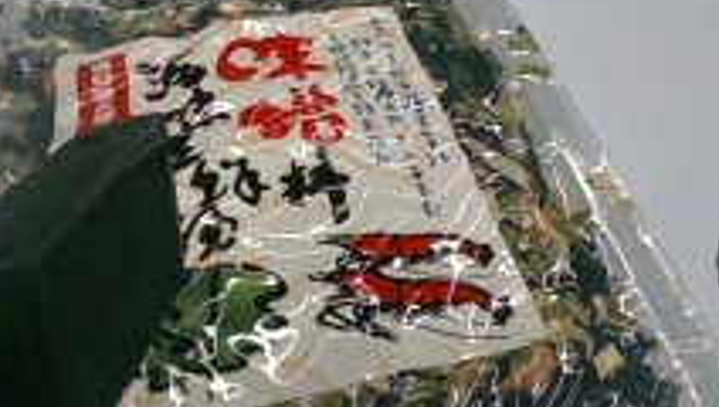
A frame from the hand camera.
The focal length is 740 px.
In the actual world, point (242, 232) is how far from the seaweed bag @ (313, 262)? In m, please.
Answer:
0.018
Let me know the depth of the seaweed bag @ (313, 262). In m, please.
Answer:
0.166
Tell me the distance from the camera to point (445, 289). In m, please.
Answer:
0.164
Determine whether point (351, 144) is located at a distance greater than 0.1 m from the camera. True or false?
Answer:
true
If I drew a straight line from point (351, 144) to point (425, 167), how long would it be? In m, please.
Answer:
0.020
Next, the distance between point (72, 5) and point (445, 289). In m, please.
Answer:
0.149
